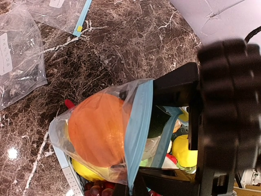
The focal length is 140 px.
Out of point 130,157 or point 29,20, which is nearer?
point 130,157

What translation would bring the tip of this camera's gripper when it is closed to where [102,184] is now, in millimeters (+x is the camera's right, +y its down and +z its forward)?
(-42, 84, 100)

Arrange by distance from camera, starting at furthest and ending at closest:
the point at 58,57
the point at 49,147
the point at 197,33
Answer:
the point at 197,33, the point at 58,57, the point at 49,147

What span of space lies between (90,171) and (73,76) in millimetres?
175

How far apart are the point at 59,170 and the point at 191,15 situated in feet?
2.367

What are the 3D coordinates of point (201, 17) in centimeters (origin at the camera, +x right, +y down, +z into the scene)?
(33.3, -36.2, 49.1)

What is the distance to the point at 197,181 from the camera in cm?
7.8

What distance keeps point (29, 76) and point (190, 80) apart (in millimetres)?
257

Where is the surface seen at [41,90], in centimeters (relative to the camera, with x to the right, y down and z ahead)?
(-15.7, -1.6, 22.5)

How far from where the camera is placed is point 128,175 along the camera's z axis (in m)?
0.073

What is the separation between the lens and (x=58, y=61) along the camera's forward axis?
0.245 meters

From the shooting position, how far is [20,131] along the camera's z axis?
0.639ft

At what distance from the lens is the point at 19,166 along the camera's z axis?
18.2 centimetres

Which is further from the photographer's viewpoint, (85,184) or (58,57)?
(58,57)

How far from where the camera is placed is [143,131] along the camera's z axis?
0.286 ft

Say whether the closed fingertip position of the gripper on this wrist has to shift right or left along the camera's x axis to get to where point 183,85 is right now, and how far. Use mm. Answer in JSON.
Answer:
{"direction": "right", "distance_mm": 41}

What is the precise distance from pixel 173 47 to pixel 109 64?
23.8 centimetres

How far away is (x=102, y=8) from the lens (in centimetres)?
30.7

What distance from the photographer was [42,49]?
0.231 metres

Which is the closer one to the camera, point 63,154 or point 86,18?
point 63,154

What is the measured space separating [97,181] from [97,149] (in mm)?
134

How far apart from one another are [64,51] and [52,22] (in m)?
0.078

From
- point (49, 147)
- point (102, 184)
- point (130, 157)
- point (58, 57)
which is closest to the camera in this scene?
point (130, 157)

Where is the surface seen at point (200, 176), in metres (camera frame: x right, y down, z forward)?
(0.049, 0.051, 0.074)

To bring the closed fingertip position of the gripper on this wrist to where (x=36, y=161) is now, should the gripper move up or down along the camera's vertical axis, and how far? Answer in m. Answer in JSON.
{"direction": "down", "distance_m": 0.060}

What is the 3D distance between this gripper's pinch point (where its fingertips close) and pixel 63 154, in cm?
10.5

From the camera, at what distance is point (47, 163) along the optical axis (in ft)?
0.688
